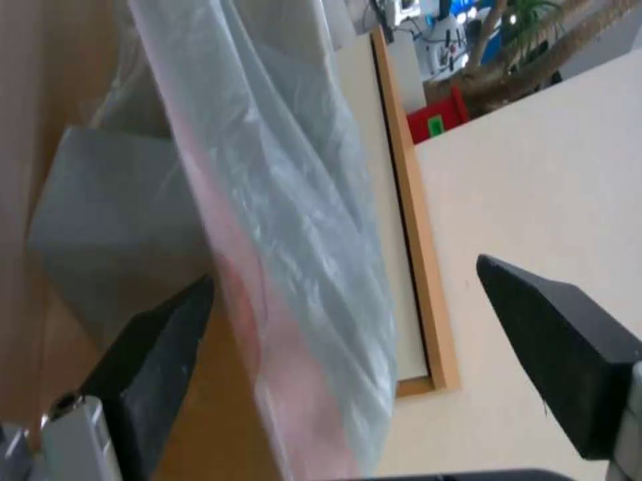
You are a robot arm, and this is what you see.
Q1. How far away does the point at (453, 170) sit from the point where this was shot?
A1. 74.3 cm.

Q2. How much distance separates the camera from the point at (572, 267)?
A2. The depth is 60.7 cm.

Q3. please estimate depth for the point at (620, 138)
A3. I'd say 61.5 cm.

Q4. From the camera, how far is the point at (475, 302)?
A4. That's 66.7 cm.

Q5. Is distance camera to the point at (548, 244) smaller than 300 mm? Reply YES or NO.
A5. NO

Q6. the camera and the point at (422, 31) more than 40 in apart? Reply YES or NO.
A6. YES

